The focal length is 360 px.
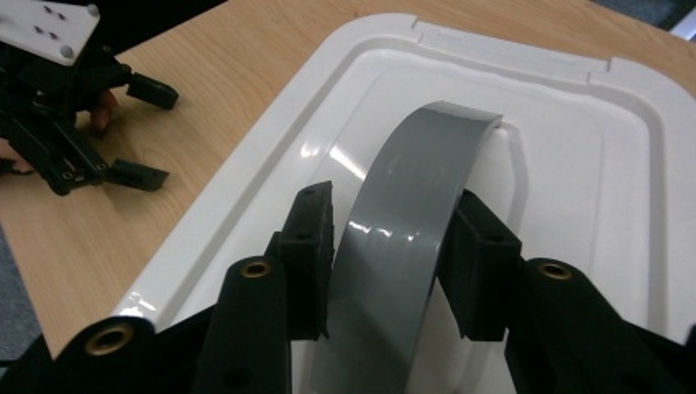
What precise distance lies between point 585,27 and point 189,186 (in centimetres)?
43.3

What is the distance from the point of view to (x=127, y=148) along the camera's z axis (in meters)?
0.327

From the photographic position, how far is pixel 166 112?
349mm

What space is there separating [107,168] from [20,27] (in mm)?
95

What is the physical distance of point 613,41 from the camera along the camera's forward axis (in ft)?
1.198

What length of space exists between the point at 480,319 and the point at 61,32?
0.291 m

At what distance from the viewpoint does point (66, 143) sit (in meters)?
0.250

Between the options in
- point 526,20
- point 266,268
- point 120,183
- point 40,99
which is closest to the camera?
point 266,268

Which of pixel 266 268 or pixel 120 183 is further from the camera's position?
pixel 120 183

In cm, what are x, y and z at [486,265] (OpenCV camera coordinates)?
(2.9, 1.4, 7.5)

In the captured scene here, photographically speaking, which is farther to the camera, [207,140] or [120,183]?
[207,140]

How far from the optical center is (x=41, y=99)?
24.3 cm

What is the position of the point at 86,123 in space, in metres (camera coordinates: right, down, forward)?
(-0.255, -0.071, 0.345)

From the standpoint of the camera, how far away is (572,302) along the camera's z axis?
6.2cm

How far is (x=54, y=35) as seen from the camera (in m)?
0.223

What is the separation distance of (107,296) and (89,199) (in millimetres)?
94

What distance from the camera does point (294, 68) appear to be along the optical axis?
0.372m
